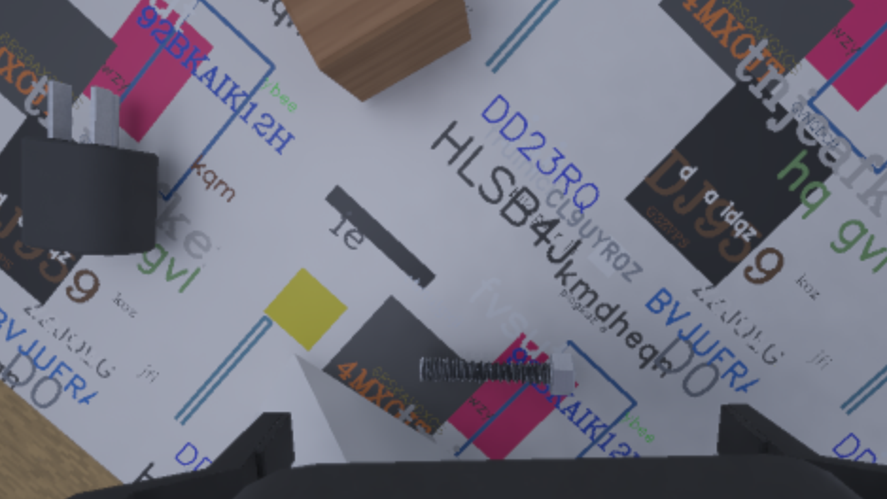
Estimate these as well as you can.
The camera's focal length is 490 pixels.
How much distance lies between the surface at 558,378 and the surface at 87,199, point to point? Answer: 150 mm.
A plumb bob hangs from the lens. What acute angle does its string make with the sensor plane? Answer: 82°.
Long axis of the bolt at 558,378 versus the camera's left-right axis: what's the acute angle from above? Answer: 1°.
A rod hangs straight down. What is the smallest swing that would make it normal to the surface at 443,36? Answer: 90°.
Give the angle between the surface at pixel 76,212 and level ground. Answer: 7°.
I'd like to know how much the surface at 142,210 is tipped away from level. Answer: 89°.
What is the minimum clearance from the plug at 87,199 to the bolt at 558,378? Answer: 96 mm.
